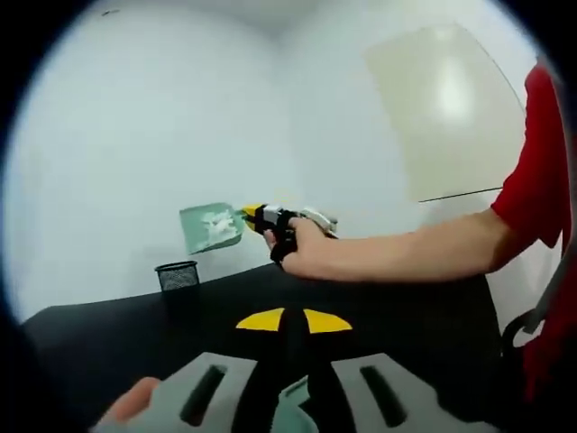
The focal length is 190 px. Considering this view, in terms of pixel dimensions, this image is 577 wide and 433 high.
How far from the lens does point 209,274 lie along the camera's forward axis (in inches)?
23.26

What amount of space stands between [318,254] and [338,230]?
1.835ft

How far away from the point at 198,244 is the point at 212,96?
2.198 feet

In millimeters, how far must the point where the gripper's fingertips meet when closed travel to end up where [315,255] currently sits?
166

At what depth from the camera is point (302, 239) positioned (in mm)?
315

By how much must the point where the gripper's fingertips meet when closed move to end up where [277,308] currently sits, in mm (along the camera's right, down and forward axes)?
(-26, 95, 175)

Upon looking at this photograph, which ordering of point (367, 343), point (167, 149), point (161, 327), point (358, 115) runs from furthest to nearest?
point (358, 115) > point (167, 149) > point (161, 327) > point (367, 343)

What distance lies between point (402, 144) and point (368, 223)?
1.105 feet

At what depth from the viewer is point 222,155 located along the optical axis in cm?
66.6

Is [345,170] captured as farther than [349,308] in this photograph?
Yes

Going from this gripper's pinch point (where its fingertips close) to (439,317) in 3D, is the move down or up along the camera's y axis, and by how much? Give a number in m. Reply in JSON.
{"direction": "down", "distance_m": 0.060}

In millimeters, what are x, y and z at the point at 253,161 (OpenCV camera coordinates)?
(-170, -259, 764)

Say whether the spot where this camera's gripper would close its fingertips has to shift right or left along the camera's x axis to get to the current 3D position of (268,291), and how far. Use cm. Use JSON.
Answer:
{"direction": "left", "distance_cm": 5.4}

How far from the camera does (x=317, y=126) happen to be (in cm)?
83.3

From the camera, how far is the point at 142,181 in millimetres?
455

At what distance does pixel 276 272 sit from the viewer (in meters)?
0.579

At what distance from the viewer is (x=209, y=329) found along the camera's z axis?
0.229m

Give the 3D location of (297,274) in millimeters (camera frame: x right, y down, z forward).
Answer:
(5, 85, 302)

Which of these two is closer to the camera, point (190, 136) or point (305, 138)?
point (190, 136)

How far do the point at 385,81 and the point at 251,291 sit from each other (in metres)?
0.888

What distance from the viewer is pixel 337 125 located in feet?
2.489

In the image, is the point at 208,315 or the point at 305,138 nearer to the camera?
the point at 208,315

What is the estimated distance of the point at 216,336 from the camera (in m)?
0.208

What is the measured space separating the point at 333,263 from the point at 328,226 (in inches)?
4.72

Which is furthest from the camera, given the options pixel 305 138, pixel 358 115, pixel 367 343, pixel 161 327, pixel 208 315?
pixel 305 138

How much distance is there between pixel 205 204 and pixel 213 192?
0.177 ft

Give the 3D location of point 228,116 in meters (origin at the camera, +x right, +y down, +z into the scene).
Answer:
(-0.280, -0.450, 0.689)
